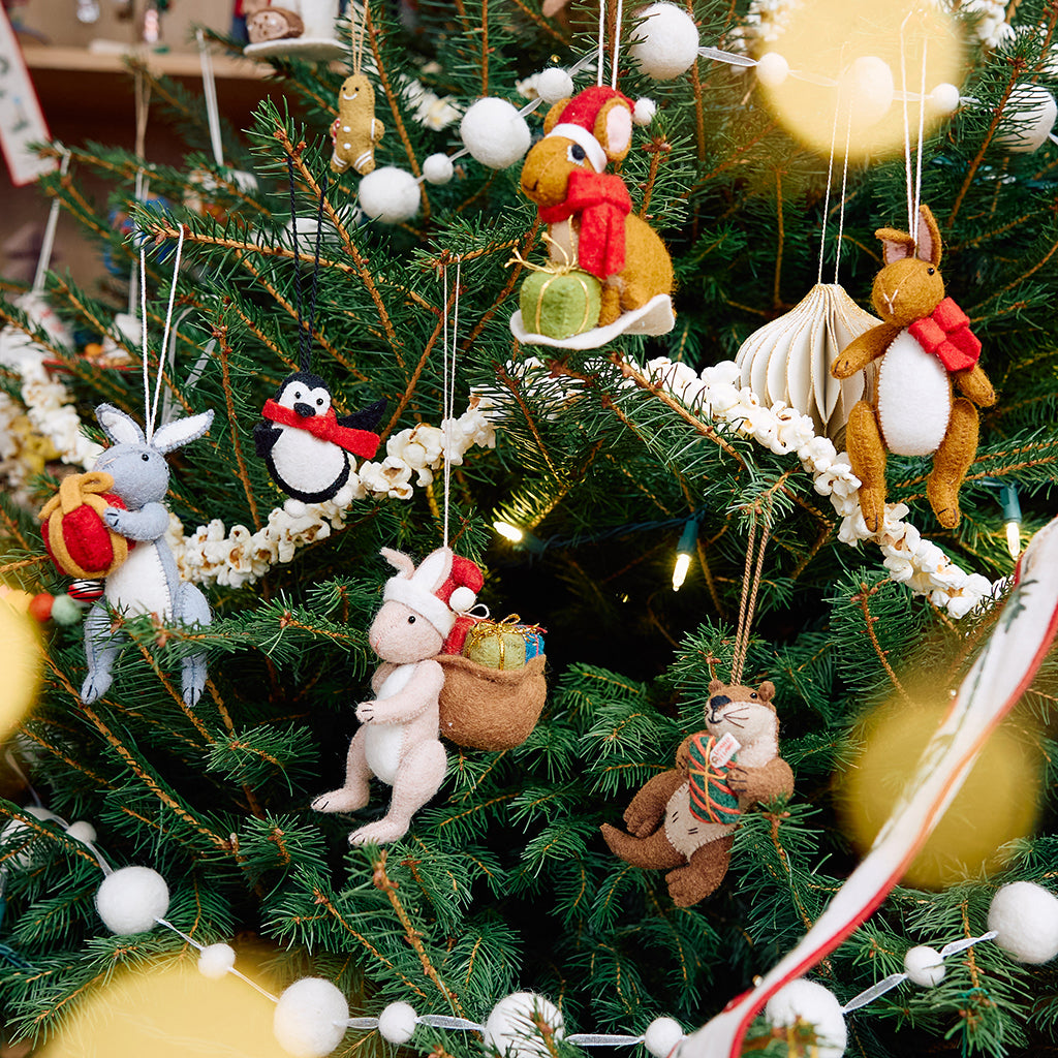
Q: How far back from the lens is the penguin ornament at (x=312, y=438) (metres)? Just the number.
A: 0.519
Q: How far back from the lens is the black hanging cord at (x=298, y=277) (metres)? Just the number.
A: 0.531
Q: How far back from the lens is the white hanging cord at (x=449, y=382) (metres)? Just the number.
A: 0.568
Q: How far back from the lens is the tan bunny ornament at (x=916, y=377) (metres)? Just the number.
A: 0.505
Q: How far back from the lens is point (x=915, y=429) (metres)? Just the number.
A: 0.507
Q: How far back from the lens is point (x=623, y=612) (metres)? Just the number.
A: 0.671
